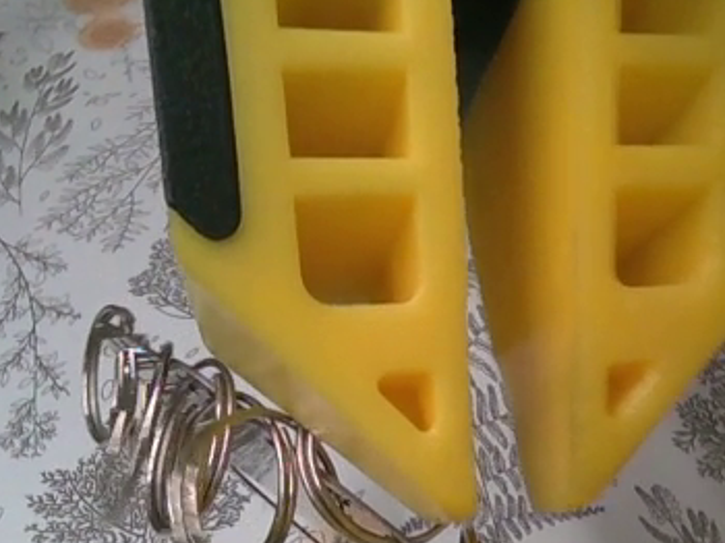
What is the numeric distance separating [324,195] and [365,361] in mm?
15

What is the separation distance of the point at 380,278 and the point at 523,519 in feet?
0.549

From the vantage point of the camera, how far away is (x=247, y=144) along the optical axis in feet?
0.237

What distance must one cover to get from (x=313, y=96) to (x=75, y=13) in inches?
16.09

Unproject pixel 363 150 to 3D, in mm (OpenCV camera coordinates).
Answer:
(0, -12, 82)

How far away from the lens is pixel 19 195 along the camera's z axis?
1.130ft

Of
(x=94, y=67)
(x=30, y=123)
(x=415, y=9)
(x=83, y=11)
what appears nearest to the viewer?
(x=415, y=9)

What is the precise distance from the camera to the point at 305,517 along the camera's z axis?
23.6 centimetres

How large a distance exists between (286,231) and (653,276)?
39mm

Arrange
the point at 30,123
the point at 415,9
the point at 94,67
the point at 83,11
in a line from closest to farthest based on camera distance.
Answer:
the point at 415,9 < the point at 30,123 < the point at 94,67 < the point at 83,11

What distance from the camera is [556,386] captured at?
8.0 cm

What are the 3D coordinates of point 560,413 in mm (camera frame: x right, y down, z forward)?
(20, 14, 78)

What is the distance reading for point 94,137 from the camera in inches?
14.51

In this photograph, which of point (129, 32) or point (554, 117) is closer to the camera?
point (554, 117)

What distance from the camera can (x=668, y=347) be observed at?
0.251 feet

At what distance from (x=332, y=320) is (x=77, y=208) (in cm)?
28.7

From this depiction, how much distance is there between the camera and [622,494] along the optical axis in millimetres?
232

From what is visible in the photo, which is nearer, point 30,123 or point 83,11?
point 30,123

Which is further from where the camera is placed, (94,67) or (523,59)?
(94,67)

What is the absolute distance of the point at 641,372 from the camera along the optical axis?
77 millimetres

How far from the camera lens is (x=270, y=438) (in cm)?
24.7

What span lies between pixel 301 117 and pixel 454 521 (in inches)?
1.63

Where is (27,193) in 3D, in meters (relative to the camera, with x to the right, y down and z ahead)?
(-0.133, -0.030, 0.345)
